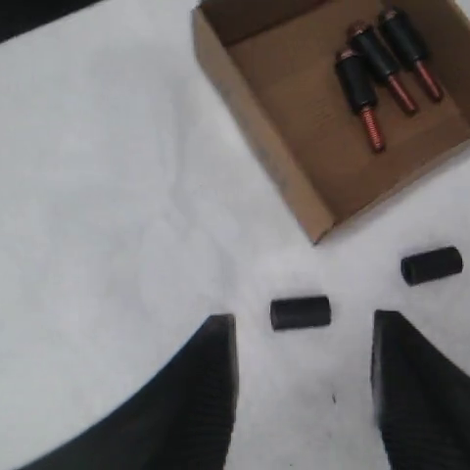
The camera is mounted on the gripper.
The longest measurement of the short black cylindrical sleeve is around 3.4 cm.
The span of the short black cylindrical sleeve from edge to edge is 1.7 cm.
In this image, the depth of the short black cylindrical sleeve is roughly 26.3 cm.
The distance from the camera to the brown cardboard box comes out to 24.3 cm.
